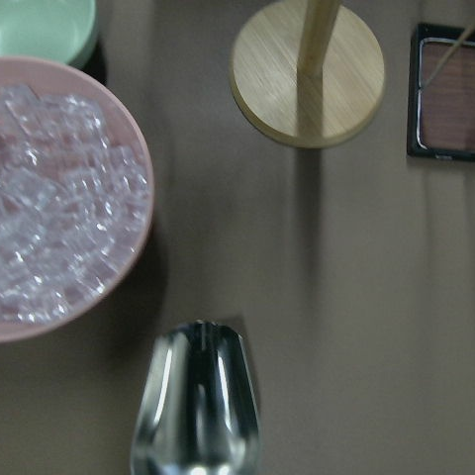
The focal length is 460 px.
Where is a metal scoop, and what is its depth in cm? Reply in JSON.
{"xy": [198, 421], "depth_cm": 36.3}
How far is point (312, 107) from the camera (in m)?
0.43
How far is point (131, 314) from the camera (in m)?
0.40
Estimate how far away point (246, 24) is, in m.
0.43
